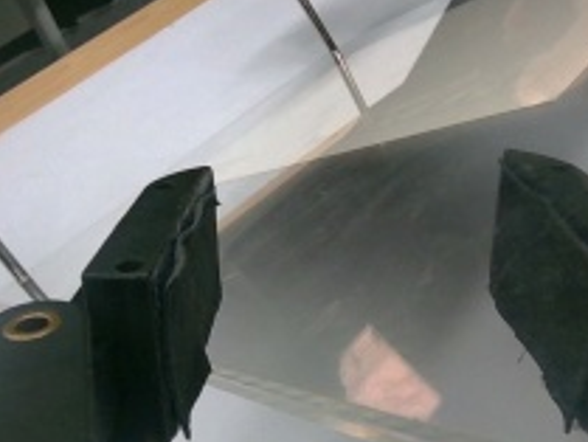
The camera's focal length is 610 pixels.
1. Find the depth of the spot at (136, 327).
8.1 centimeters
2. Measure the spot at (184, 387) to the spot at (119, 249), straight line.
2.2 centimeters
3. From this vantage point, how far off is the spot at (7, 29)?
175.2 centimeters
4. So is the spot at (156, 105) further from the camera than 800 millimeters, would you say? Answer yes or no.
No
